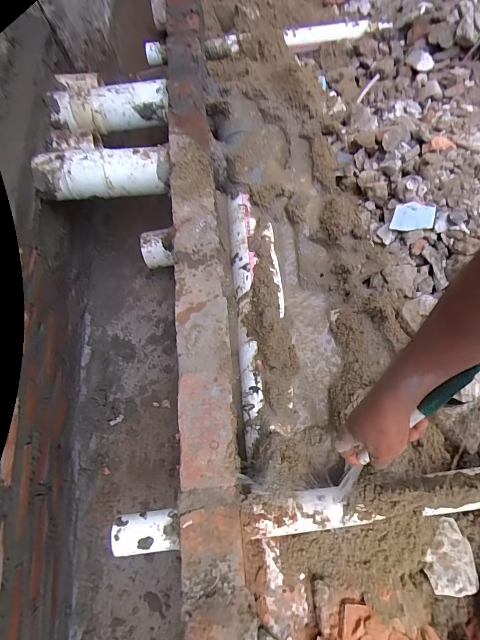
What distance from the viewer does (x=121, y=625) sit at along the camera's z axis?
2.730ft

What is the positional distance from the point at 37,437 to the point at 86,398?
0.785 feet

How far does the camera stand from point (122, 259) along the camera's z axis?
1.198 meters

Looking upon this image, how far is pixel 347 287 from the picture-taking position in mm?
752

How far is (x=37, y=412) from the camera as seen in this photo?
31.45 inches

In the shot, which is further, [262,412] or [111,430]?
[111,430]

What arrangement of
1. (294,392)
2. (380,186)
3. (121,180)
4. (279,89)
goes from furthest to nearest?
(279,89), (121,180), (380,186), (294,392)

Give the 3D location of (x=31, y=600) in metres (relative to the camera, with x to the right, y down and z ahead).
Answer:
(-0.425, 0.571, 0.700)

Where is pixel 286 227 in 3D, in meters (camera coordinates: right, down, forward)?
(0.113, -0.224, 0.832)

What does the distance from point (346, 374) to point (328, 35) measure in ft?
3.414

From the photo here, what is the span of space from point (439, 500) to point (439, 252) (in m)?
0.465

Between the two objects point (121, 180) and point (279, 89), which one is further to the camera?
point (279, 89)

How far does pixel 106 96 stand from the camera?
920 mm

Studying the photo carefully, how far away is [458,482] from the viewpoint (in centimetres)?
53.3

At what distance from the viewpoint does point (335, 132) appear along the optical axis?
86.4 cm

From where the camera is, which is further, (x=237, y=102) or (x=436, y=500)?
(x=237, y=102)

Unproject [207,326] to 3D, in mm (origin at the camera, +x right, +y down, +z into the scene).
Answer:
(-60, 11, 639)

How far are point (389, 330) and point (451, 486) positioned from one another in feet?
0.931

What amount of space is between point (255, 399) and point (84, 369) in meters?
0.638

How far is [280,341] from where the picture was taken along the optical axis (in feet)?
2.207

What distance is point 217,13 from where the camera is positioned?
3.958 feet

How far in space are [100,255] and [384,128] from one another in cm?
92.3

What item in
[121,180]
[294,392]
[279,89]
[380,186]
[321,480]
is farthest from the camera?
[279,89]
